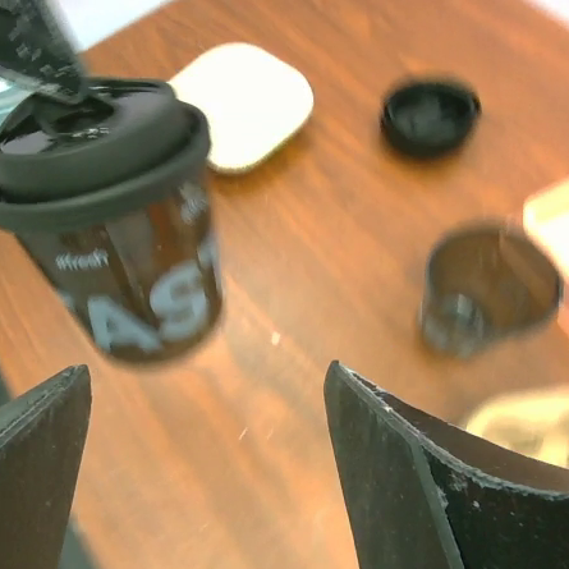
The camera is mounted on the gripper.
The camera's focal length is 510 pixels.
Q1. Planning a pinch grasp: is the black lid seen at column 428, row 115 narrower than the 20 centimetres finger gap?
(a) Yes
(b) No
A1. a

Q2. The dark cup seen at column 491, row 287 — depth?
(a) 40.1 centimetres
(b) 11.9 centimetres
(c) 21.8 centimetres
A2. a

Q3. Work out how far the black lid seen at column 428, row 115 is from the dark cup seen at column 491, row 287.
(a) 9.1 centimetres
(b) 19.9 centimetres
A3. b

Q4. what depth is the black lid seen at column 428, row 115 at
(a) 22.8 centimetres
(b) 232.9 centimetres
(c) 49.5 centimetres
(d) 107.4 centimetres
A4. c

